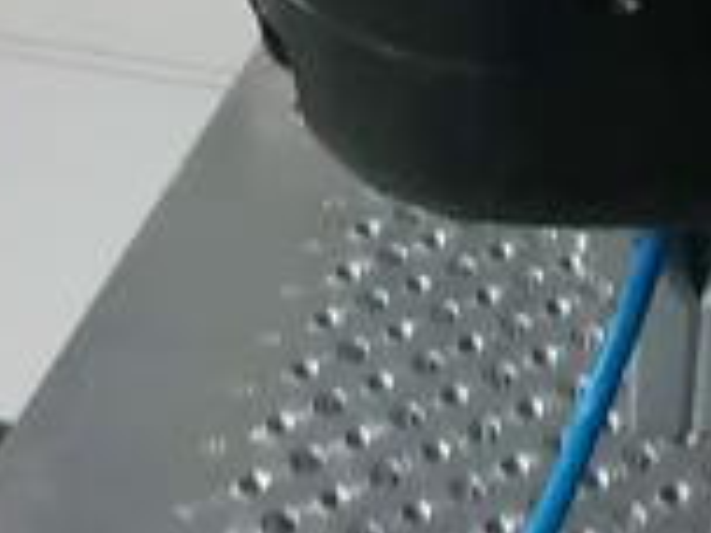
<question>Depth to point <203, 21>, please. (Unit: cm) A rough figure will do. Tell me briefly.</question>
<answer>Estimated at 161 centimetres.</answer>
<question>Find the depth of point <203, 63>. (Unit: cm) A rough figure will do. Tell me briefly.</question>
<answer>Approximately 165 centimetres.</answer>
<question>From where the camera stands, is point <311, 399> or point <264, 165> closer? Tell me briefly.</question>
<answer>The nearer one is point <311, 399>.</answer>
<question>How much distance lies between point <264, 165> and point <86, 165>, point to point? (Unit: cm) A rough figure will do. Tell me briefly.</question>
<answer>Just about 116 centimetres.</answer>
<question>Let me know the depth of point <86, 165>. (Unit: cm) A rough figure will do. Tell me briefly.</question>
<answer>Roughly 158 centimetres from the viewpoint.</answer>
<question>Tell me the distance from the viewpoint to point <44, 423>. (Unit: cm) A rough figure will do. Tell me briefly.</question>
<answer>The camera is 37 centimetres from point <44, 423>.</answer>
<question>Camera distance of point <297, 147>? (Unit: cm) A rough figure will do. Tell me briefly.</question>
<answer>Estimated at 45 centimetres.</answer>
